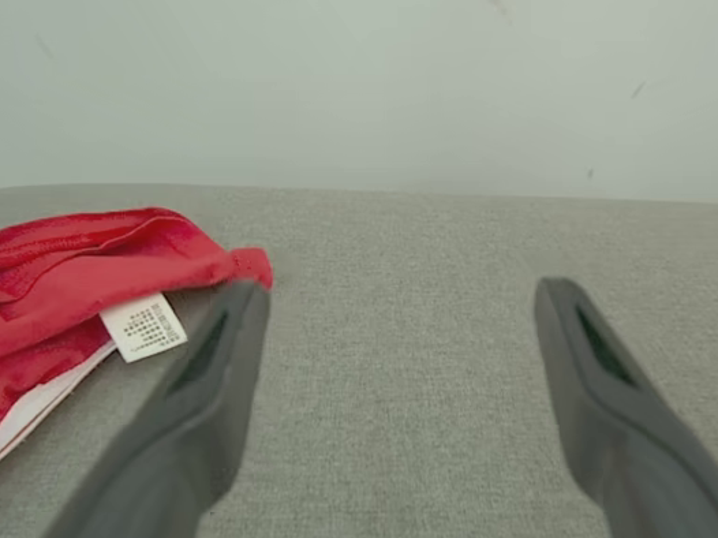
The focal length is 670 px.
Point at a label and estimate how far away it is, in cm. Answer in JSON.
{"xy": [144, 327], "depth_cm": 27.8}
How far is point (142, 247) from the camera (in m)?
0.35
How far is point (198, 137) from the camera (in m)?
0.68
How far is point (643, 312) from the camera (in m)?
0.32
